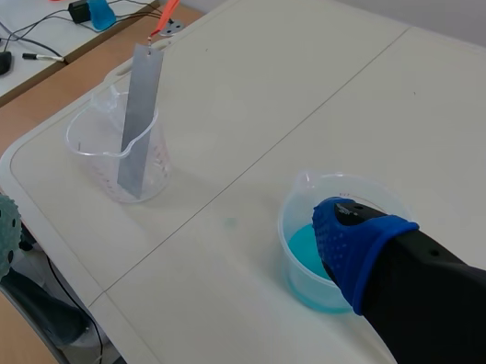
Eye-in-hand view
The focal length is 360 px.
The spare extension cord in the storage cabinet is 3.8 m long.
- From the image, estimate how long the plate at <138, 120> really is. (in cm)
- about 14 cm
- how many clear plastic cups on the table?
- Two cups
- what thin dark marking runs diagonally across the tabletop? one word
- Line
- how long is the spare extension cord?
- The spare extension cord is 3.8 m long.
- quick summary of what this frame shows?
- A pale table with a clear plastic cup holding a grey metal strip on an orange lead, and a black and blue gripper over another cup of blue liquid.
